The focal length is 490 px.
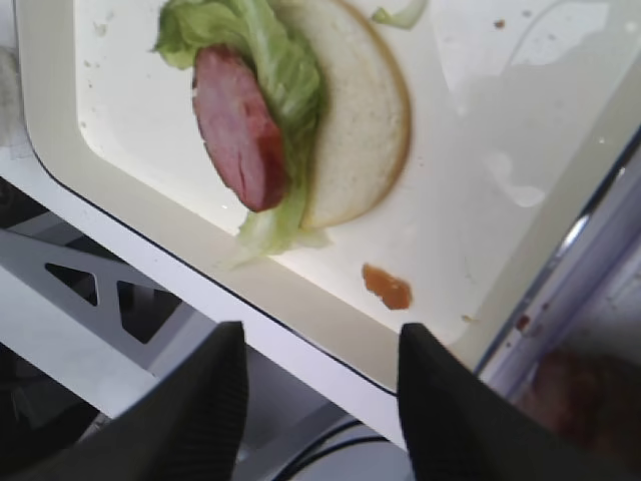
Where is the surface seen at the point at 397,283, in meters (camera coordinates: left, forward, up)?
(-0.031, 0.207, -0.025)

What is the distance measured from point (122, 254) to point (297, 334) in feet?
0.491

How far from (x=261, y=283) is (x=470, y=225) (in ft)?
0.333

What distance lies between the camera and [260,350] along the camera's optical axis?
28.1 centimetres

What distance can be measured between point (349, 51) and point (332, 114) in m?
0.022

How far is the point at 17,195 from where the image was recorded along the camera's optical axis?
37.9cm

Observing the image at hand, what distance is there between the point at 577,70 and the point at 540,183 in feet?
0.120

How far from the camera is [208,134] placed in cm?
19.3

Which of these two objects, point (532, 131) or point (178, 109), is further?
point (178, 109)

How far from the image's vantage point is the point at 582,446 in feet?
0.456

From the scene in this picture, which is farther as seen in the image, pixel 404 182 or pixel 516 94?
pixel 404 182

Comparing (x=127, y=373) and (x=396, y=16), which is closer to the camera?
(x=396, y=16)

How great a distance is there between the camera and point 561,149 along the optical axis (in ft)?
0.508

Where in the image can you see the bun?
(356, 120)

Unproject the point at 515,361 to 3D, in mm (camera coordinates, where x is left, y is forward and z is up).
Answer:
(-77, 198, -55)

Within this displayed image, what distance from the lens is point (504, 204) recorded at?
0.171 m

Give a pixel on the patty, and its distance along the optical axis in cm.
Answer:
(237, 124), 16.3 cm

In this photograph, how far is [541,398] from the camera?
16.2 cm

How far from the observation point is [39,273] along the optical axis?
40.7 cm
